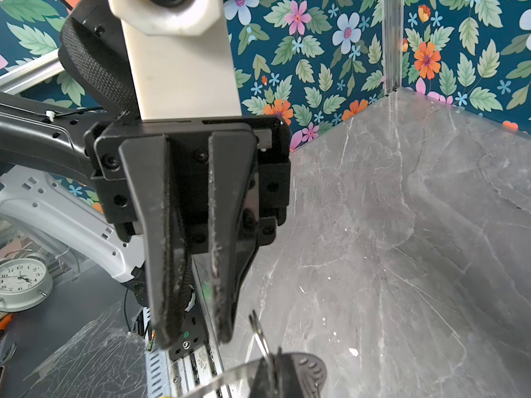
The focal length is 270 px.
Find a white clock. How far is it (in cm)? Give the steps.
Location: (18, 279)
Edge pixels: (15, 259), (23, 310)
Size in the image = √((23 − 15)² + (310 − 259)²) = 52 px
True size ≈ 11.8 cm
Distance = focal length × true size / size in the image = 270 × 11.8 / 52 = 61.3 cm
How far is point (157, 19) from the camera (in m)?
0.097
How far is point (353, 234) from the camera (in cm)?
52.9
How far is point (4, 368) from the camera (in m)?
0.564
